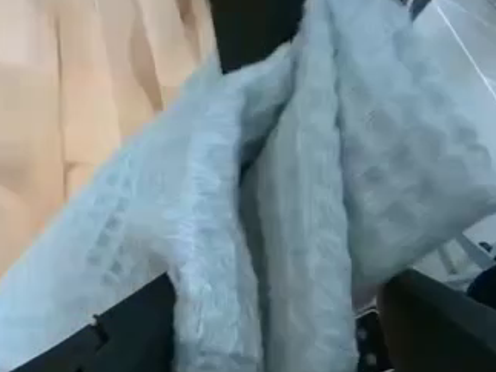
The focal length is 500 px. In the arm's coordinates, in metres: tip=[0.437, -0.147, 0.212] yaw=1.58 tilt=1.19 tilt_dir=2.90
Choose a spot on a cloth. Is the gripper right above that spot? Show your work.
Cloth: at (307, 172)
Going straight down, the gripper lands at: (291, 282)
Offset right in the image ≈ -0.014 m (measured in the arm's xy plane; from this camera angle, the point appears right of the landing spot)
Offset up in the image ≈ 0.004 m
Image right, in the arm's axes = (cos(yaw), sin(yaw)) = (cos(1.58), sin(1.58)) = (-0.009, 1.000)
Image up, in the arm's axes = (-sin(yaw), cos(yaw)) = (-1.000, -0.009)
Move = offset right · image right + offset up · image up = -0.014 · (-0.009, 1.000) + 0.004 · (-1.000, -0.009) = (-0.004, -0.014) m
New position = tip + move = (0.437, -0.147) + (-0.004, -0.014) = (0.433, -0.161) m
Distance to move = √((-0.004)² + (-0.014)²) = 0.015 m
Lined up (within 0.02 m)? 0.015 < 0.02, so yes
